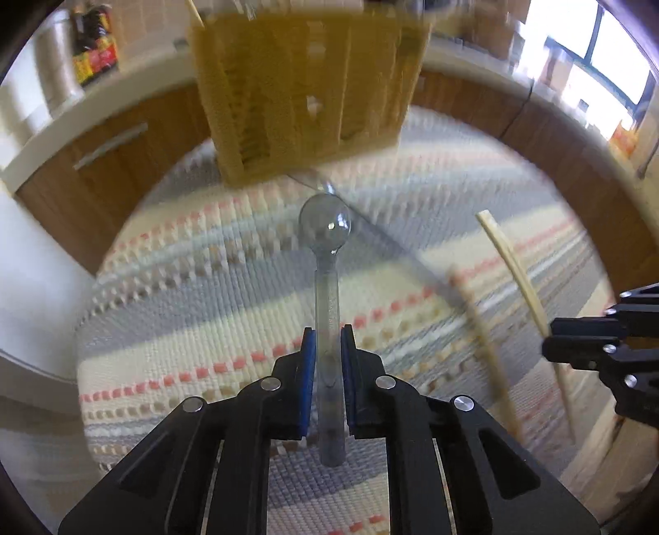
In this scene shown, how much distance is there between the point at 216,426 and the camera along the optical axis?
64 mm

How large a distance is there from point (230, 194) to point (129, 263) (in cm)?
10.6

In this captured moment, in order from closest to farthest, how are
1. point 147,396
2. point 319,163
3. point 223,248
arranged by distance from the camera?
1. point 147,396
2. point 223,248
3. point 319,163

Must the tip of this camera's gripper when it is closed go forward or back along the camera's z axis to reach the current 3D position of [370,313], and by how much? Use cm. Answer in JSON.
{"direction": "forward", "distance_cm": 2.7}

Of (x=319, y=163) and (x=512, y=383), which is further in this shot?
(x=319, y=163)

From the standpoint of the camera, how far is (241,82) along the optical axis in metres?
0.119

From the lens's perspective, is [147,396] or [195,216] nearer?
[147,396]

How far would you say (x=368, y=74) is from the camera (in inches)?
5.78

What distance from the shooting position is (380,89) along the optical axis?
0.539 feet

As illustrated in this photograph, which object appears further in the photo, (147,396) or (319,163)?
(319,163)

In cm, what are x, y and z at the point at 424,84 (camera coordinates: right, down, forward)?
(18.5, -36.7, 36.6)

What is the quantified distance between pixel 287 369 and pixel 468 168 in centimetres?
27.7

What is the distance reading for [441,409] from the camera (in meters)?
0.069

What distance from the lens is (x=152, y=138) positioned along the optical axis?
261mm

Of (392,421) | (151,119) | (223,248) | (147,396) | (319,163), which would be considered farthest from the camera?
(151,119)

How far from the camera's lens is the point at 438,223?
19.6 cm

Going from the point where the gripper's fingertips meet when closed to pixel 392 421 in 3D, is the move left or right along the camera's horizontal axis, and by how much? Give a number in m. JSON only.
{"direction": "right", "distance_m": 0.019}

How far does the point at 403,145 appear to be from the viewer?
244mm

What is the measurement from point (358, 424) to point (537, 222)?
29.2 centimetres

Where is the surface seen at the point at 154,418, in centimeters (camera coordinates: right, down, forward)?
(-11.3, 9.4, 11.4)

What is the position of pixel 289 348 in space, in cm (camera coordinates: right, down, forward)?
(-2.4, 4.5, 14.4)

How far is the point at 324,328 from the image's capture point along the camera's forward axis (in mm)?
135

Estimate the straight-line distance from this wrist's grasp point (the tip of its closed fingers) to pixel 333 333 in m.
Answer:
0.004

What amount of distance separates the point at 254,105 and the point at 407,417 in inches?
7.39

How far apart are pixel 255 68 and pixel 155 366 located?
7.91 inches

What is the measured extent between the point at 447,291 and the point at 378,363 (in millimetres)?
102

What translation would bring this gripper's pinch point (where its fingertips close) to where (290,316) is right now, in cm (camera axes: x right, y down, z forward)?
(-2.3, -0.8, 2.4)
